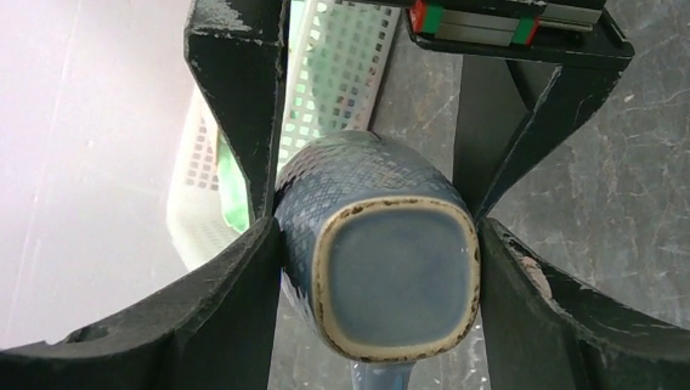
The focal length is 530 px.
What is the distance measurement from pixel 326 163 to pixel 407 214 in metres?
0.039

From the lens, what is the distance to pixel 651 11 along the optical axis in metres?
0.257

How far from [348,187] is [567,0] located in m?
0.071

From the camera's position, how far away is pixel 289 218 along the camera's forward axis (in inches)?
5.72

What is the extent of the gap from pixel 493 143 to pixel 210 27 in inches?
3.54

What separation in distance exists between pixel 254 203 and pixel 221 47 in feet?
0.180

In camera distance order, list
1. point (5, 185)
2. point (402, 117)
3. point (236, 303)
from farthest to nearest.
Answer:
point (5, 185) > point (402, 117) > point (236, 303)

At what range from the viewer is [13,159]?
57.8 centimetres

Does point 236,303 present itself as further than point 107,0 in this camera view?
No

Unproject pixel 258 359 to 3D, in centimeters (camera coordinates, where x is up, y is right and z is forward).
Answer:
(-3.5, -1.8, 11.6)

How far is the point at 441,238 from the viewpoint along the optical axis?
0.428 ft

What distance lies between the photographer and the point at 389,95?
1.506 ft

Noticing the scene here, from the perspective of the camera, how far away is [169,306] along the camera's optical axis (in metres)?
0.090

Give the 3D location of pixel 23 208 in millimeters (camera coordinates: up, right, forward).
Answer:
(-13, -342, 589)

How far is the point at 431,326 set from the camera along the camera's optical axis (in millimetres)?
134

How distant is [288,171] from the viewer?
16.9 cm

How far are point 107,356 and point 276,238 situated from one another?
0.074m

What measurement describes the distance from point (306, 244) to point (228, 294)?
37 mm

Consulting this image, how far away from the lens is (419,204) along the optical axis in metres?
0.128

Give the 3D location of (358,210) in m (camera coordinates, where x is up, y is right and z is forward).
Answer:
(-0.004, 0.004, 0.126)

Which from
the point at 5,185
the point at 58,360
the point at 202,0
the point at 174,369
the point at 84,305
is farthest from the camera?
the point at 84,305

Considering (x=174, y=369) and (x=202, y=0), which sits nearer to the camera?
(x=174, y=369)

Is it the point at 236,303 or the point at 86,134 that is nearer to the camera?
the point at 236,303
